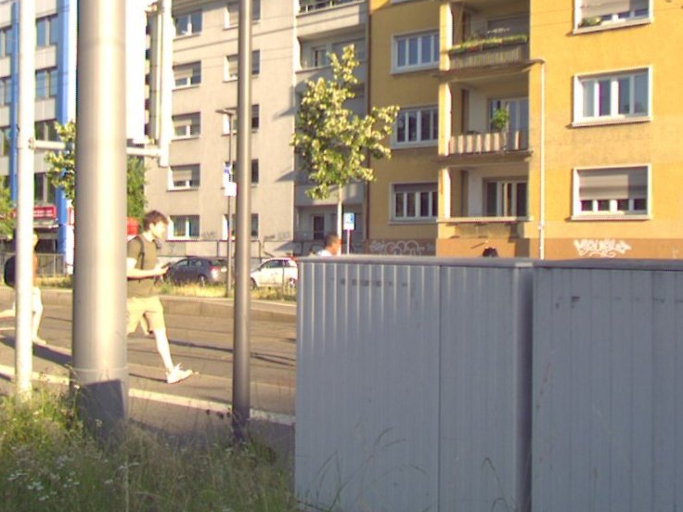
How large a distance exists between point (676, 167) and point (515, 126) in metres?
7.82

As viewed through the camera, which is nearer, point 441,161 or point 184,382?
point 184,382

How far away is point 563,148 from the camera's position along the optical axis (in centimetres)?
3543

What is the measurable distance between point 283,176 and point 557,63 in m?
15.5

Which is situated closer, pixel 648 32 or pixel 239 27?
pixel 239 27

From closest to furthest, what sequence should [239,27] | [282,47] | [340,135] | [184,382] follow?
1. [239,27]
2. [184,382]
3. [340,135]
4. [282,47]

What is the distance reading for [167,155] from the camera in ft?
168

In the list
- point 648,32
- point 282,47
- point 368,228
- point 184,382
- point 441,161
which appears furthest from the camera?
point 282,47

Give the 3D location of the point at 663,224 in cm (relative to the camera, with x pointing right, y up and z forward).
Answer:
(1089, 105, 3342)

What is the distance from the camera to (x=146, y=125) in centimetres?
5204

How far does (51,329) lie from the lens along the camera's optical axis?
53.7ft

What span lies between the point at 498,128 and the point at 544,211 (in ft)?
26.4

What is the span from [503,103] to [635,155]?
7.34 m

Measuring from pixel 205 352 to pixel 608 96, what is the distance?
1005 inches

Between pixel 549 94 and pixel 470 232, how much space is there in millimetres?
5925

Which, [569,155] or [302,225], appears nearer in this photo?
[569,155]

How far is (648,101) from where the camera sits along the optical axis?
33.7m

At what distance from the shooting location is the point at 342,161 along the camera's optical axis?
75.0 feet

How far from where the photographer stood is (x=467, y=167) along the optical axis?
39.6 metres

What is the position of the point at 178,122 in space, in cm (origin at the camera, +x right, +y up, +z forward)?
(-910, 721, 5081)

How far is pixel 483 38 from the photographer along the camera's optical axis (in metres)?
39.9

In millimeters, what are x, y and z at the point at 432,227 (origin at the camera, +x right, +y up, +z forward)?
(3883, 1224, 41468)

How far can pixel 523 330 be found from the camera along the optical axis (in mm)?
3200
